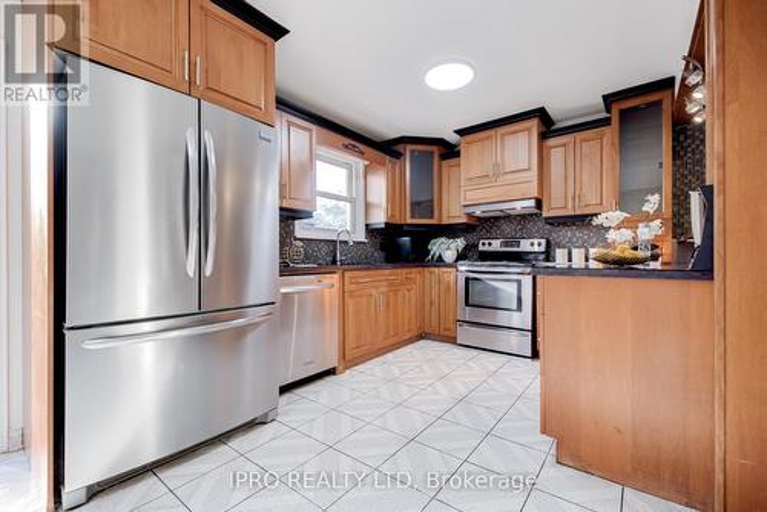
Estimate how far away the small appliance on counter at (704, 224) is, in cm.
120.5
